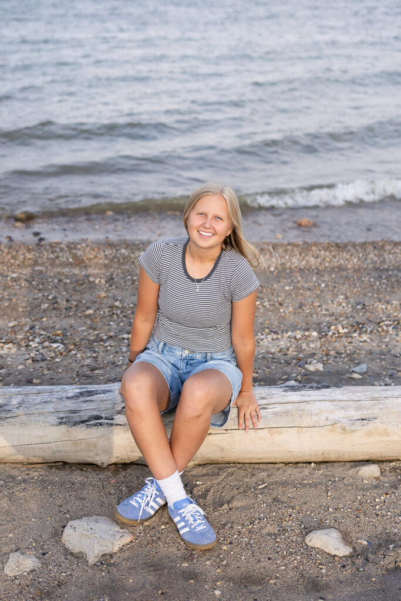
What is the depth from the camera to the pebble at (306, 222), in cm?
975.0
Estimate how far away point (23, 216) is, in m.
9.586
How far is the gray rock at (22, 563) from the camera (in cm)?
277.1
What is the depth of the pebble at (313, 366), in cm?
487.5
